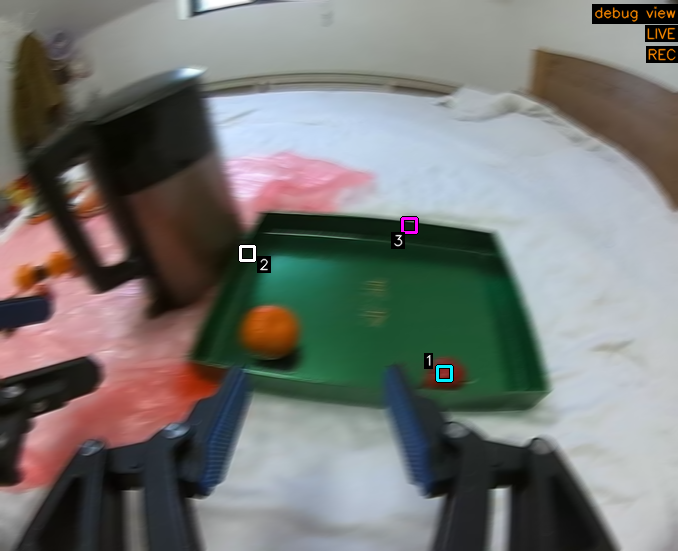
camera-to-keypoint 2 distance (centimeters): 33
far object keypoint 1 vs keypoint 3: keypoint 3
